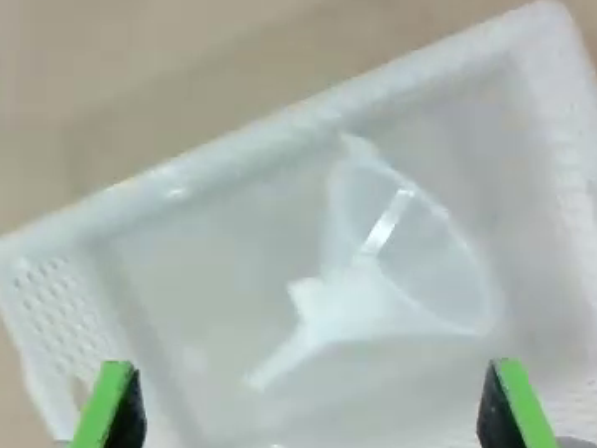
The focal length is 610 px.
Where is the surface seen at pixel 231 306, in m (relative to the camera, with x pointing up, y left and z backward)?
(-0.047, 0.038, -0.340)

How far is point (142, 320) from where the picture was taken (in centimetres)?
34.7

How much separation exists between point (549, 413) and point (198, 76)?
27.6 cm

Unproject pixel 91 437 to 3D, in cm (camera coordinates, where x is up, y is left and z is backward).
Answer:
(-4.2, 4.0, -10.8)

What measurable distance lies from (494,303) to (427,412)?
76mm

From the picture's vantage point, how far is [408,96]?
308 mm

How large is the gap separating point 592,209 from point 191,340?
24.1 centimetres

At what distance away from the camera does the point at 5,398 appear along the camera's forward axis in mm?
368

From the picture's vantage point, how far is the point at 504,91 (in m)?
0.30

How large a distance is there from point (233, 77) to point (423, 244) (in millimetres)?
137

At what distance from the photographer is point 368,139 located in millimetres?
317

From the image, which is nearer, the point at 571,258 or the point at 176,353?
the point at 571,258

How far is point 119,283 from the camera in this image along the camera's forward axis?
345 millimetres

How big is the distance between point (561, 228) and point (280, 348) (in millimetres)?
172

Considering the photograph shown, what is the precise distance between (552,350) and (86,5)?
0.34 metres

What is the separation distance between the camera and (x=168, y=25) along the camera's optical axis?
319mm

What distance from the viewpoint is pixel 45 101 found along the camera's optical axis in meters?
0.33

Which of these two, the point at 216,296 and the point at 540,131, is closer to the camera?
the point at 540,131

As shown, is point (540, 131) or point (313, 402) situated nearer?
point (540, 131)

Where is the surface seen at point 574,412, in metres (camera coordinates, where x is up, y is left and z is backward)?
(-0.108, -0.158, -0.311)

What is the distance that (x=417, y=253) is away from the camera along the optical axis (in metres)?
0.32
